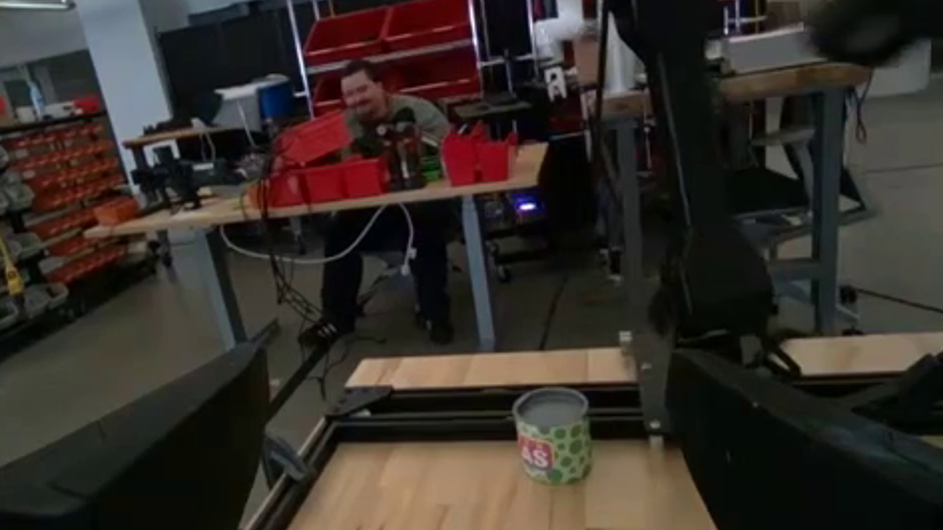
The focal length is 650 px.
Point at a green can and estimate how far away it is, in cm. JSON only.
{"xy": [553, 435], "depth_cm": 53.1}
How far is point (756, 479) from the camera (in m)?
0.085
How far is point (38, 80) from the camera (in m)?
4.905
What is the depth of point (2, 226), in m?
3.724
